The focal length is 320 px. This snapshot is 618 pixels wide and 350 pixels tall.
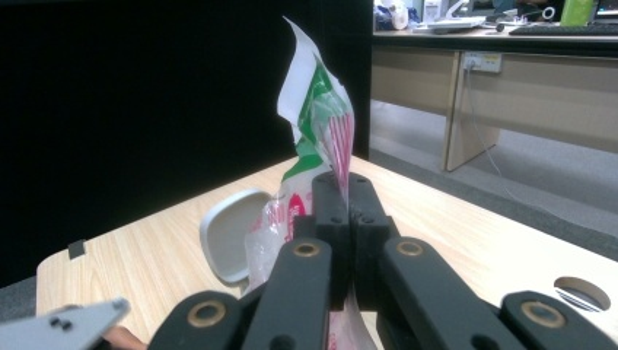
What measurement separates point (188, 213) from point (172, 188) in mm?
617

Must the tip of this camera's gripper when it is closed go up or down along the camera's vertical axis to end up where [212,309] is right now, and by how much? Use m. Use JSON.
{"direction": "down", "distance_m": 0.018}

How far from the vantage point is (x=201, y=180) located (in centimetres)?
117.1

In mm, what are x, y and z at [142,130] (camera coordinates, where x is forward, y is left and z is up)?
(1016, 536, 143)

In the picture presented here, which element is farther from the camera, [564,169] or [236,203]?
[564,169]

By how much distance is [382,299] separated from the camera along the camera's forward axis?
0.07 m

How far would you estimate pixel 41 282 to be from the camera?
17.77 inches

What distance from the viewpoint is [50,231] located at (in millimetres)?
991

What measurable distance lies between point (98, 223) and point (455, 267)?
109.5cm

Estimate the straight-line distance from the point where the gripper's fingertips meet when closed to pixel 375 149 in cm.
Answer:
226.2

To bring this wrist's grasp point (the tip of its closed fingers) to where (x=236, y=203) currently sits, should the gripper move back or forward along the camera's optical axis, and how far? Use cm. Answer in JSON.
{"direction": "forward", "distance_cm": 14.7}

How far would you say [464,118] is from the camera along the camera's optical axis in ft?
5.80

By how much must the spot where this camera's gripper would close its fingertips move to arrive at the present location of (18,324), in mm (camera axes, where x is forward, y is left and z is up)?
(55, 162, -72)

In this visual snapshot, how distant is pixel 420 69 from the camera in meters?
1.79

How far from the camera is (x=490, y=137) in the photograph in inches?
80.11

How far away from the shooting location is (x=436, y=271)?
0.06 meters

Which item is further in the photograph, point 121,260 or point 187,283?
point 121,260

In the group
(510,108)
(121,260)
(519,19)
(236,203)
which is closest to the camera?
(236,203)

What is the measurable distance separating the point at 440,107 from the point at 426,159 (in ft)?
1.38

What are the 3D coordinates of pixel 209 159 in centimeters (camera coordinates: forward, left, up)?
(116.0, 36.4, 5.6)

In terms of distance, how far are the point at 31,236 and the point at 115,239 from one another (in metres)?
0.71

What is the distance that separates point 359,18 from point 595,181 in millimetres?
1585

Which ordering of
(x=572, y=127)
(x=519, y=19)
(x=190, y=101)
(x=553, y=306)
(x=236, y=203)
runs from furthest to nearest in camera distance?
(x=519, y=19)
(x=572, y=127)
(x=190, y=101)
(x=236, y=203)
(x=553, y=306)

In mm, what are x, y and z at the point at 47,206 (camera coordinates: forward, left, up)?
(953, 791, -95)

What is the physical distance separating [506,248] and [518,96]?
136.1cm

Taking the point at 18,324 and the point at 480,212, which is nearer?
the point at 18,324

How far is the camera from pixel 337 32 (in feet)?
4.30
